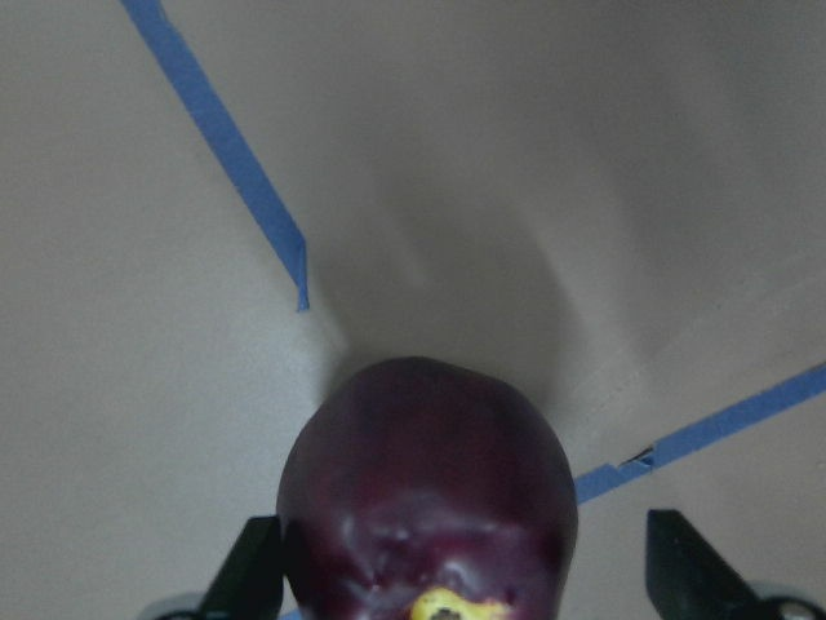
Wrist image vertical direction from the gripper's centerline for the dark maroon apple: Up
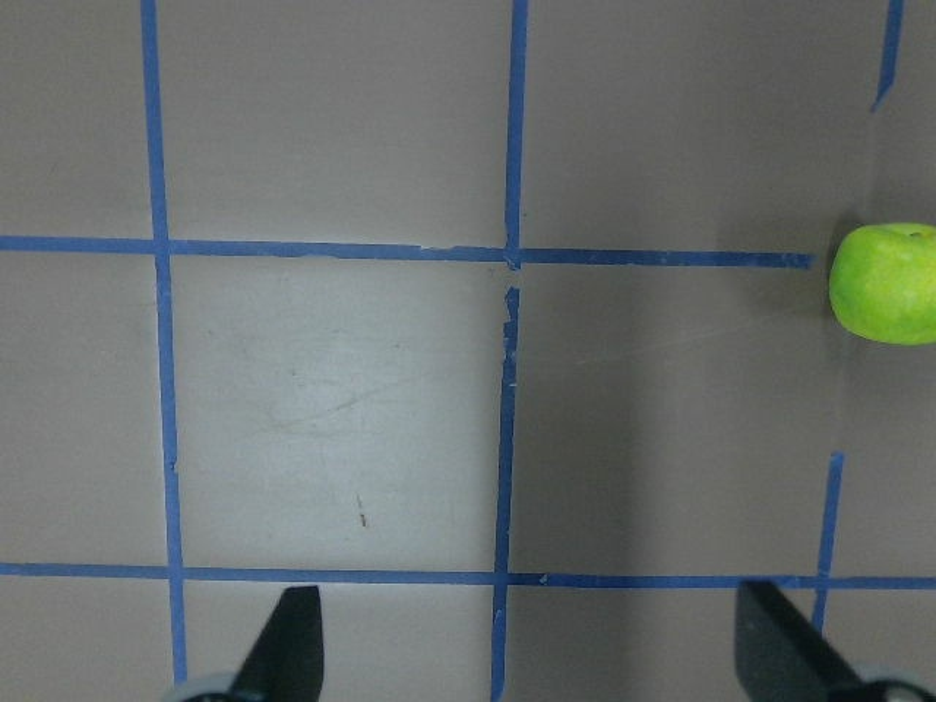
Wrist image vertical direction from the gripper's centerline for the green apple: Up
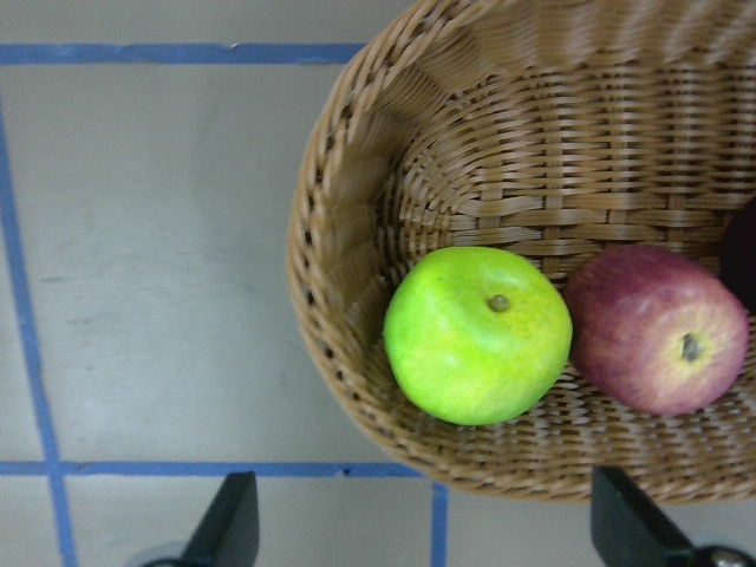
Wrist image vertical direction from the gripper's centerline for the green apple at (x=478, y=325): Up
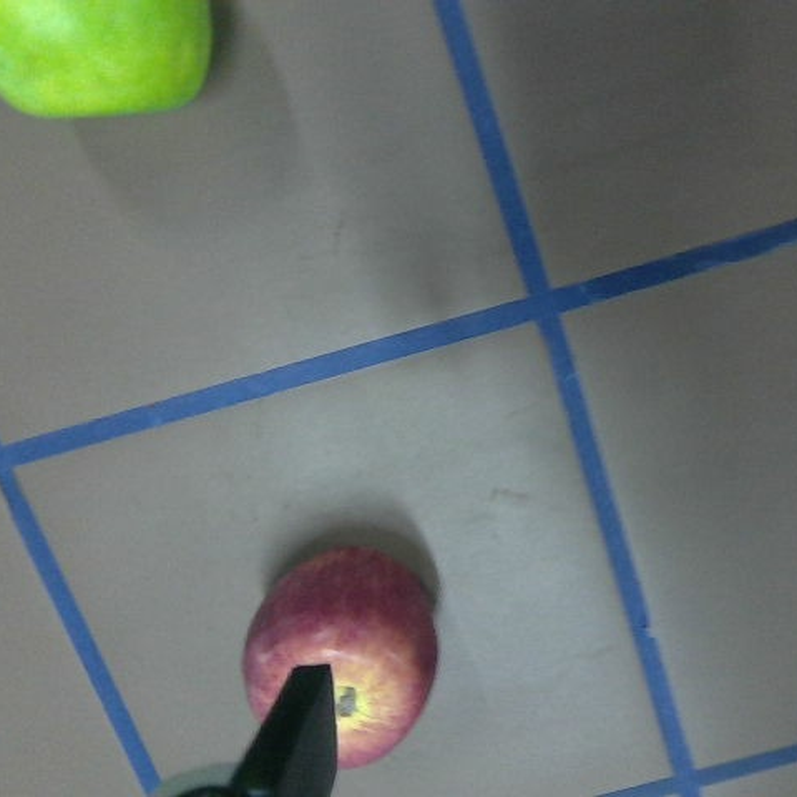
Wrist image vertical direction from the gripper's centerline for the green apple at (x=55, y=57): Up
